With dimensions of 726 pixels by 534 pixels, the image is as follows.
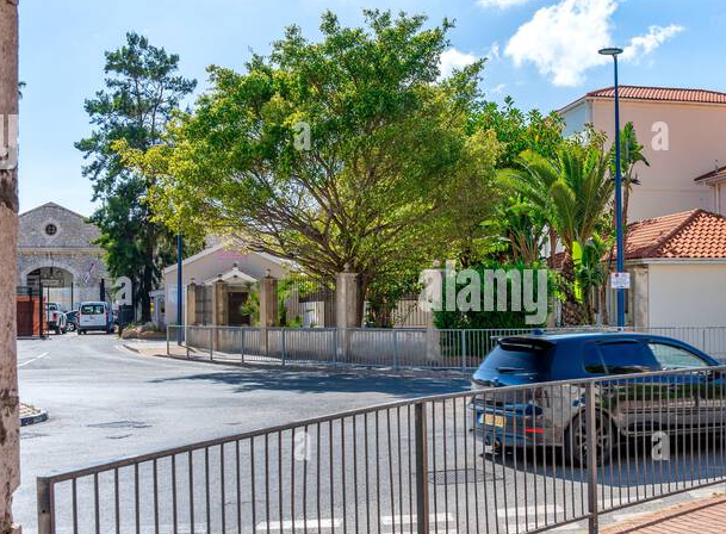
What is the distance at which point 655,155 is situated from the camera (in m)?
40.5

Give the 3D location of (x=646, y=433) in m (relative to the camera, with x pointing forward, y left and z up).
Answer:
(8.33, -2.77, -1.62)

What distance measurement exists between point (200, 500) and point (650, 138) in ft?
118

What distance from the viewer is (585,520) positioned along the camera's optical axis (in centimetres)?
692

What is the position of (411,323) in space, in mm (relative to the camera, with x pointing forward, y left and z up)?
(30231, -1707, -1942)

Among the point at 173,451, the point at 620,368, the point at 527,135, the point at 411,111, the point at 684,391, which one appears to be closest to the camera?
the point at 173,451

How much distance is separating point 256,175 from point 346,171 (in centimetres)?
252

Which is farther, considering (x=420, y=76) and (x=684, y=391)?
(x=420, y=76)

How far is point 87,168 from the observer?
187ft

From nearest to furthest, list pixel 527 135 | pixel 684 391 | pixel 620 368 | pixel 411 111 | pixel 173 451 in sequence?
pixel 173 451, pixel 684 391, pixel 620 368, pixel 411 111, pixel 527 135

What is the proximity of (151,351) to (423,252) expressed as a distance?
16534 mm

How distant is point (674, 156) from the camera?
4037 cm

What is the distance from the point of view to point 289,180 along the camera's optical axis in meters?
26.5

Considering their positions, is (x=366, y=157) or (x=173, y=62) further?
(x=173, y=62)

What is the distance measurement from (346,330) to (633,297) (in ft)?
29.7

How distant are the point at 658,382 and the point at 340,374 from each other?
55.4 ft

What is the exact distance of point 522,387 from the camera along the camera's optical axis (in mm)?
6530

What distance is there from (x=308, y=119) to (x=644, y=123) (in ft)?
69.6

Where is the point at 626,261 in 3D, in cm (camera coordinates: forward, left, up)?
(2738, -831, 18)

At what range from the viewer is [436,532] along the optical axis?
592 centimetres

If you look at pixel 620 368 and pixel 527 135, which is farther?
pixel 527 135

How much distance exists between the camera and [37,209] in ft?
251

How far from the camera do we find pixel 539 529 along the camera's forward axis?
246 inches
